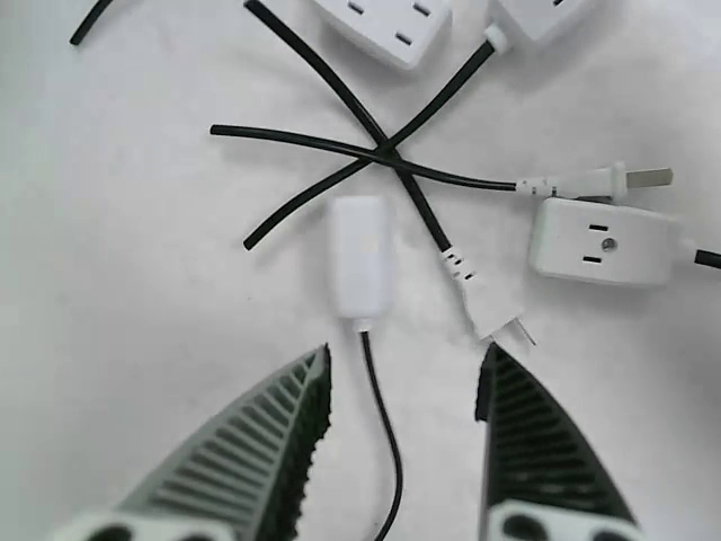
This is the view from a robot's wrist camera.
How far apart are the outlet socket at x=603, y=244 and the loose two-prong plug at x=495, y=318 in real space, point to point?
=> Approximately 5.0 cm.
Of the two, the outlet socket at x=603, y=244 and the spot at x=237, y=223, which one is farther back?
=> The spot at x=237, y=223.
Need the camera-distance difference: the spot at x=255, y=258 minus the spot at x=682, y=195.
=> Approximately 3.5 cm.
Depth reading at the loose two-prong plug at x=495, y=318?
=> Approximately 20.9 cm.
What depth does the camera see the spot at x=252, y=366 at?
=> Approximately 24.3 cm.
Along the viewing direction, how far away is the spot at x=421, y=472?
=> Approximately 23.6 cm.
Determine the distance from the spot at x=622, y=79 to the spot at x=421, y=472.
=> Approximately 18.6 cm.
